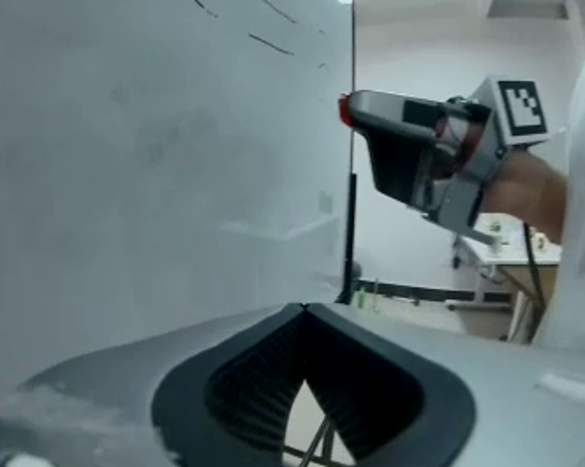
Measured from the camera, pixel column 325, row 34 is 1.3 feet away.
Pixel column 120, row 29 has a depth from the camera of 0.4 feet.
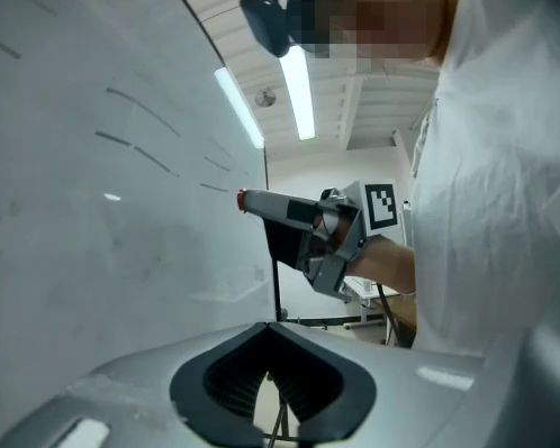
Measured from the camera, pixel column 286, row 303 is 8.2 feet away.
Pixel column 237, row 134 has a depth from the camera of 1.5 feet.
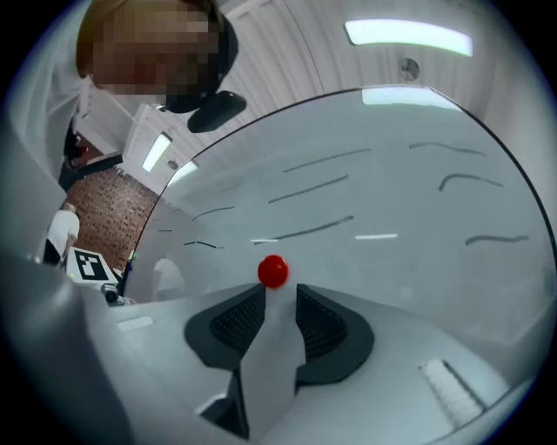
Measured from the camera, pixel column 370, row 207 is 0.4 feet away.
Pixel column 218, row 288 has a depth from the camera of 0.5 feet.
